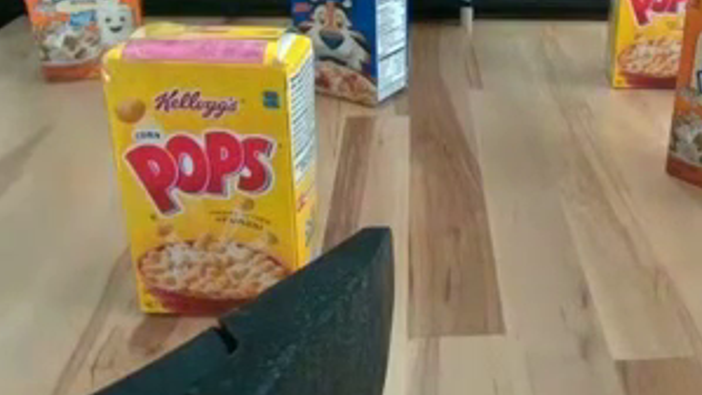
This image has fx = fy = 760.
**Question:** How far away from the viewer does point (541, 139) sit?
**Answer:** 50.0 cm

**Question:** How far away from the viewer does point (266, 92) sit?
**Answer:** 30.8 cm

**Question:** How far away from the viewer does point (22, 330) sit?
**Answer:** 36.9 cm

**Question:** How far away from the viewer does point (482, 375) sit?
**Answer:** 32.1 cm

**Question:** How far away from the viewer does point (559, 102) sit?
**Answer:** 55.2 cm

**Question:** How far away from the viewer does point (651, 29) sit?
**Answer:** 54.1 cm

